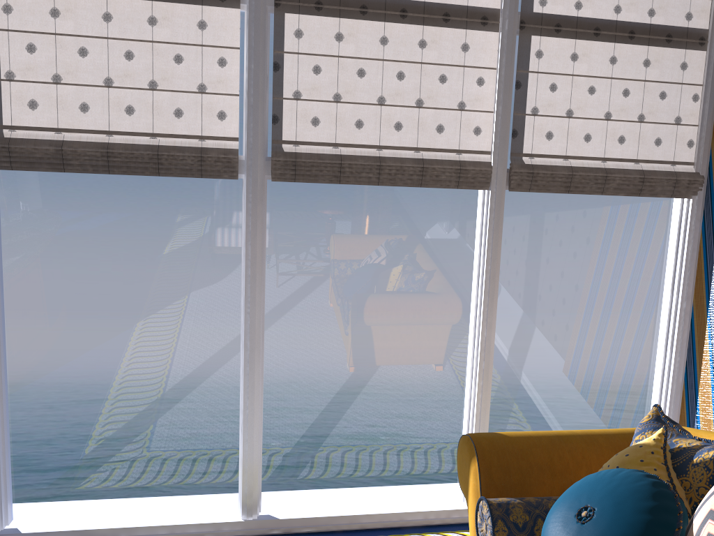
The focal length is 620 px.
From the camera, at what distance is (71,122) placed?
342 cm

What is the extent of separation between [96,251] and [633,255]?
2221 cm

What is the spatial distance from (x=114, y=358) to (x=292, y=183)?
9.94 m

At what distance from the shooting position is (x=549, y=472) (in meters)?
2.43

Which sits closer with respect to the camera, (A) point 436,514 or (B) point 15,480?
(A) point 436,514

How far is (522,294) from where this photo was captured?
27.1 m

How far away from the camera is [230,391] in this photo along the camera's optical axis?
2426 centimetres

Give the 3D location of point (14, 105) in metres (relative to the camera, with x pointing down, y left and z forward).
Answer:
(-0.92, 1.94, 3.36)

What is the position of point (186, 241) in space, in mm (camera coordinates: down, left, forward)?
(-1320, 7259, 24426)

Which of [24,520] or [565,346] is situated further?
[565,346]

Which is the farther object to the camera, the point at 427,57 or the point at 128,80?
the point at 427,57

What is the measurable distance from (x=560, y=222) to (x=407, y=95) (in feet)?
82.7

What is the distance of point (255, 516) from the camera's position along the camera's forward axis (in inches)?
154

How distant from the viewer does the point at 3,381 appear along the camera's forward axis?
363 centimetres

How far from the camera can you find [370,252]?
26421 mm

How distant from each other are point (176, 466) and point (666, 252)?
2232cm

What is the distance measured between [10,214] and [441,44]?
22.9m

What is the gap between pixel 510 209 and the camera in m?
27.6

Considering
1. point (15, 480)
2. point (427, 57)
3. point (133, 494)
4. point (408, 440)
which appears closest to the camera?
point (427, 57)

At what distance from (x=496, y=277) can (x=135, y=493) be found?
2329cm

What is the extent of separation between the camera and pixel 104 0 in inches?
133

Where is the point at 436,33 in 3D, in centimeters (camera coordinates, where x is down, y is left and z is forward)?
(-144, -40, 370)

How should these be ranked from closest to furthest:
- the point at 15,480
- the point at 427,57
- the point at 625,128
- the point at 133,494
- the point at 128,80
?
1. the point at 128,80
2. the point at 427,57
3. the point at 625,128
4. the point at 15,480
5. the point at 133,494
